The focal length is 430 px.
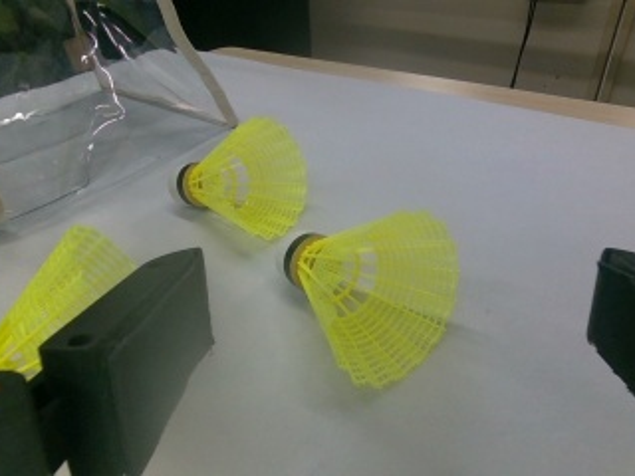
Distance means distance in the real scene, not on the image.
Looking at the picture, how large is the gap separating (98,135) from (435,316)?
0.330 m

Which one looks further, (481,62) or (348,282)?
(481,62)

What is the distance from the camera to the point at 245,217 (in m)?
0.254

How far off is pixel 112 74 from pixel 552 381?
1.073 ft

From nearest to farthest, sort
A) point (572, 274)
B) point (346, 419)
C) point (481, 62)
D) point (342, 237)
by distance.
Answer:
point (346, 419) < point (342, 237) < point (572, 274) < point (481, 62)

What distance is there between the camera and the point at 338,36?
1760 millimetres

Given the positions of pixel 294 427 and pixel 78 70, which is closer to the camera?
pixel 294 427

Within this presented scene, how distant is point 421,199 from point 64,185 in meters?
0.243

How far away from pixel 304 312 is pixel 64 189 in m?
0.209

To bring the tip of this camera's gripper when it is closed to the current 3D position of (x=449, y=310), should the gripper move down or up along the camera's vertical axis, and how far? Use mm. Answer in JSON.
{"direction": "down", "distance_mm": 23}

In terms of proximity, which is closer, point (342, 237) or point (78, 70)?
point (342, 237)

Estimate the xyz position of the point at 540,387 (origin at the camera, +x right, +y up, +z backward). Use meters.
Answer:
(0.083, -0.056, -0.152)

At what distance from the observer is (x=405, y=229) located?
15.9cm

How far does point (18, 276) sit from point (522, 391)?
0.251 metres

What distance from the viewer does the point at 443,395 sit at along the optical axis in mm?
155

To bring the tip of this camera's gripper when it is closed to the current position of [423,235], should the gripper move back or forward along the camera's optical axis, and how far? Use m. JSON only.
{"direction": "forward", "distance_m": 0.053}

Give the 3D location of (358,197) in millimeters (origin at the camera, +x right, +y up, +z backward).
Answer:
(26, 25, -269)

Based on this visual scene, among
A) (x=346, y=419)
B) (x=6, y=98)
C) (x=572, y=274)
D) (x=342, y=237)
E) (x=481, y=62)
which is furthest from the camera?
(x=481, y=62)

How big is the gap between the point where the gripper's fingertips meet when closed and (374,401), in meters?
0.071

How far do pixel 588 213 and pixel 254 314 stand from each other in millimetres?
189

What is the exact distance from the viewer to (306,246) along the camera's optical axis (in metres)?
0.191

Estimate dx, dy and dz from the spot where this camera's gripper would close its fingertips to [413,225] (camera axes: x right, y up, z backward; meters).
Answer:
(0.016, 0.011, -0.046)

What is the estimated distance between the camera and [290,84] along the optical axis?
0.451 m

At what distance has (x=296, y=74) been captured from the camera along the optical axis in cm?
47.7

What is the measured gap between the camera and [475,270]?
0.204 m

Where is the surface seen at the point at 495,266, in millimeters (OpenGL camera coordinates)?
(88, -14, -205)

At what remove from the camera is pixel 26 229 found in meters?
0.278
